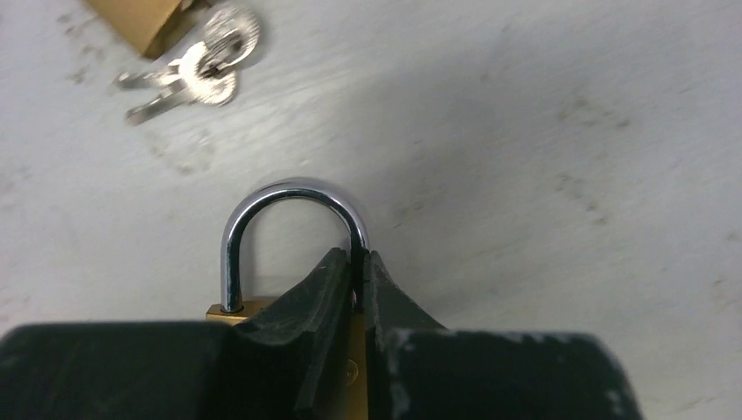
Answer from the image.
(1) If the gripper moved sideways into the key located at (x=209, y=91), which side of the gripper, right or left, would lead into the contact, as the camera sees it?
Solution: left
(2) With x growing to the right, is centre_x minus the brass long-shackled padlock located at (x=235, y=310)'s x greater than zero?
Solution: yes
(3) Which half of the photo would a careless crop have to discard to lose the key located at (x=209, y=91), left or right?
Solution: left
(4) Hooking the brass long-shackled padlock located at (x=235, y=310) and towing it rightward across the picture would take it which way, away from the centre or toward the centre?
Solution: toward the centre
